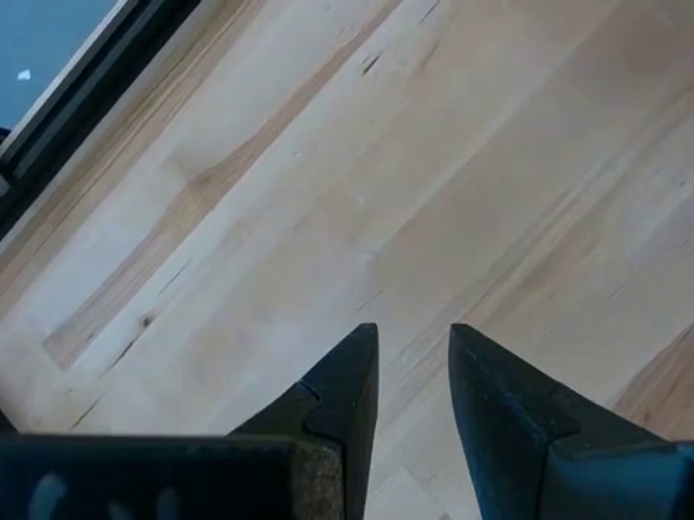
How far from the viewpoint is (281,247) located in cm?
27.0

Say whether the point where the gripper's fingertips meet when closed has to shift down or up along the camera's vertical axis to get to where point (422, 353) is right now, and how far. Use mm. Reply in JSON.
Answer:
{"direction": "down", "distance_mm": 30}

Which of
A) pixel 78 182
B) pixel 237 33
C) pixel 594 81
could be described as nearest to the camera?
pixel 594 81

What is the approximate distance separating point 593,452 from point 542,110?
22.4 centimetres

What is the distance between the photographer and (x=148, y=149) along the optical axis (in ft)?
0.96

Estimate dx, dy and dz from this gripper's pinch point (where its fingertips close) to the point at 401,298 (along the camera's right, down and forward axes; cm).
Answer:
(1.3, 0.1, 14.4)

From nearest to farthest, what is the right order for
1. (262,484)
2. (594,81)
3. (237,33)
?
(262,484)
(594,81)
(237,33)

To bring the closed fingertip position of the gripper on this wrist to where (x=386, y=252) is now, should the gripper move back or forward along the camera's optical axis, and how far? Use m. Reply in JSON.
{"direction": "forward", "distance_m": 0.147}

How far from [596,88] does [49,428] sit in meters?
0.38

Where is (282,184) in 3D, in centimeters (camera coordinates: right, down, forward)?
(-3.6, -4.3, 27.1)

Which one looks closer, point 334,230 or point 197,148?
point 334,230

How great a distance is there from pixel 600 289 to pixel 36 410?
13.57 inches

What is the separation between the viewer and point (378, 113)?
0.849ft

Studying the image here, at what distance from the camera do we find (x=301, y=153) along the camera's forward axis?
269 mm

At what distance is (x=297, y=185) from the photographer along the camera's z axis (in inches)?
10.60

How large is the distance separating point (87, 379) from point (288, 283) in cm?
14.5

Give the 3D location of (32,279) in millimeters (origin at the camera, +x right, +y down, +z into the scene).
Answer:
(-202, 13, 312)

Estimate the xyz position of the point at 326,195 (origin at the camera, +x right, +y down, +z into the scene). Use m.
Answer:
(-0.011, -0.036, 0.265)

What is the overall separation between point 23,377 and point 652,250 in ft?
1.24

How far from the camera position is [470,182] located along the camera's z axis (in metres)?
0.24

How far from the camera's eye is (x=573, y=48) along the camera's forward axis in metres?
0.23

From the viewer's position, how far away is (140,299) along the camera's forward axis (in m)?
0.29

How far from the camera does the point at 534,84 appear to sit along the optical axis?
0.783ft

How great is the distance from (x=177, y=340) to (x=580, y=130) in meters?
0.25

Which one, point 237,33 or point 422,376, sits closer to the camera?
point 422,376

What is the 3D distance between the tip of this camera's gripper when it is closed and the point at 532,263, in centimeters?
15.1
